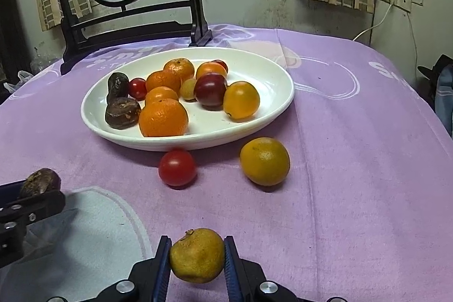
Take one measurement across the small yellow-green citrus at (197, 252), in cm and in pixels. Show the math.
Actual size ≈ 2.6 cm
Edges: (197, 228), (197, 283)
Size in pixels = 283 − 228 = 55 px
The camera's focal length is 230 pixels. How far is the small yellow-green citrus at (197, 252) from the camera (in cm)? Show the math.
Distance = focal length × actual size / size in pixels = 230 × 2.6 / 55 = 10.9 cm
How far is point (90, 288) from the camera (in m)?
0.141
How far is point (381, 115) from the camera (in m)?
0.224
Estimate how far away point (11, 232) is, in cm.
8.7
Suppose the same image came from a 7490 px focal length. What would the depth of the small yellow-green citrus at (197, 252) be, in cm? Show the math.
Distance = focal length × actual size / size in pixels = 7490 × 2.6 / 55 = 354.1 cm
